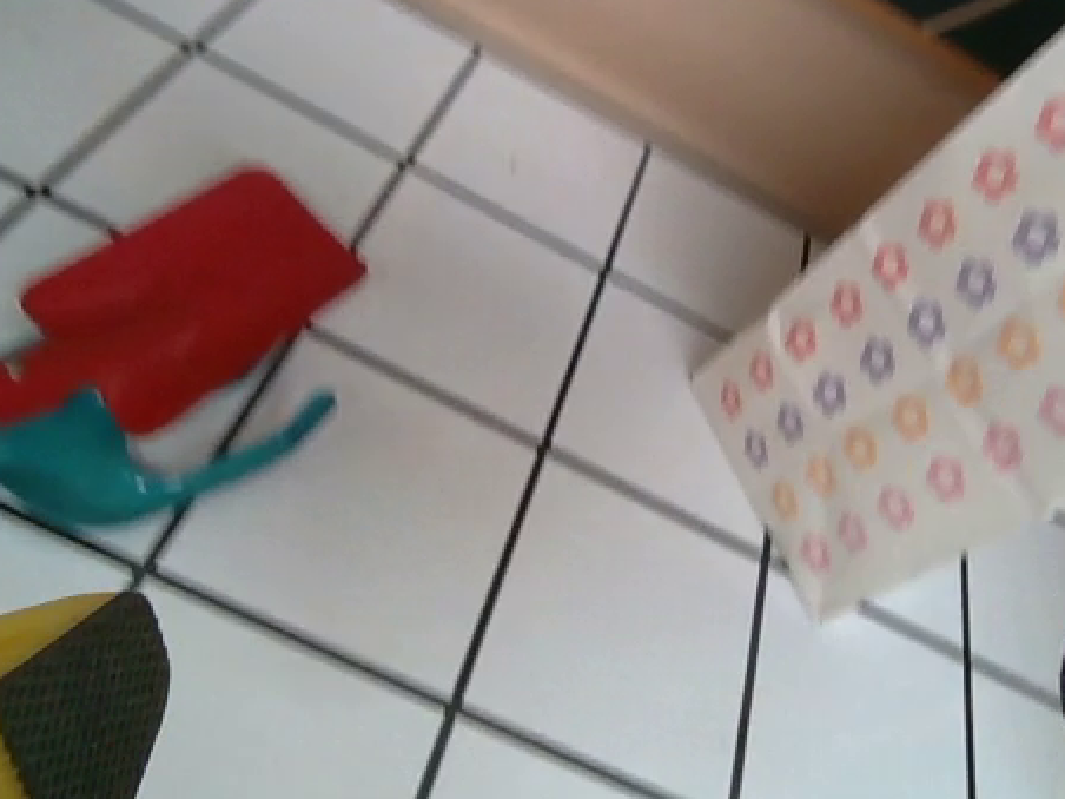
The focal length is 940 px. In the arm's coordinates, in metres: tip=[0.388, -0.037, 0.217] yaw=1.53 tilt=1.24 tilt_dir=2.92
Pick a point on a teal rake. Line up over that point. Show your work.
Teal rake: pixel (111, 460)
Going straight down, the gripper lands: below the picture
Error right in the picture ≈ -0.066 m
Error up in the picture ≈ 0.108 m
Picture right, in the arm's axes = (cos(yaw), sin(yaw)) = (cos(1.53), sin(1.53)) = (0.041, 0.999)
Picture up, in the arm's axes = (-sin(yaw), cos(yaw)) = (-0.999, 0.041)
Move = error right × picture right + error up × picture up = -0.066 × (0.041, 0.999) + 0.108 × (-0.999, 0.041) = (-0.111, -0.062) m
Goal = tip + move = (0.388, -0.037) + (-0.111, -0.062) = (0.277, -0.099) m
Distance to move = √((-0.111)² + (-0.062)²) = 0.127 m
Already lined up (within 0.02 m)? 0.127 ≥ 0.02, so no
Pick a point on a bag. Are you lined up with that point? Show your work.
Bag: pixel (1054, 248)
Going straight down, the gripper lands: below the picture
Error right in the picture ≈ 0.158 m
Error up in the picture ≈ 0.155 m
Picture right, in the arm's axes = (cos(yaw), sin(yaw)) = (cos(1.53), sin(1.53)) = (0.041, 0.999)
Picture up, in the arm's axes = (-sin(yaw), cos(yaw)) = (-0.999, 0.041)
Move = error right × picture right + error up × picture up = 0.158 × (0.041, 0.999) + 0.155 × (-0.999, 0.041) = (-0.148, 0.164) m
Goal = tip + move = (0.388, -0.037) + (-0.148, 0.164) = (0.240, 0.127) m
Distance to move = √((-0.148)² + 0.164²) = 0.221 m
Lined up (within 0.02 m)? 0.221 ≥ 0.02, so no
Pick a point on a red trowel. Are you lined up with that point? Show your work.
Red trowel: pixel (194, 295)
Going straight down, the gripper lands: below the picture
Error right in the picture ≈ -0.062 m
Error up in the picture ≈ 0.160 m
Picture right, in the arm's axes = (cos(yaw), sin(yaw)) = (cos(1.53), sin(1.53)) = (0.041, 0.999)
Picture up, in the arm's axes = (-sin(yaw), cos(yaw)) = (-0.999, 0.041)
Move = error right × picture right + error up × picture up = -0.062 × (0.041, 0.999) + 0.160 × (-0.999, 0.041) = (-0.162, -0.055) m
Goal = tip + move = (0.388, -0.037) + (-0.162, -0.055) = (0.226, -0.092) m
Distance to move = √((-0.162)² + (-0.055)²) = 0.171 m
Lined up (within 0.02 m)? 0.171 ≥ 0.02, so no
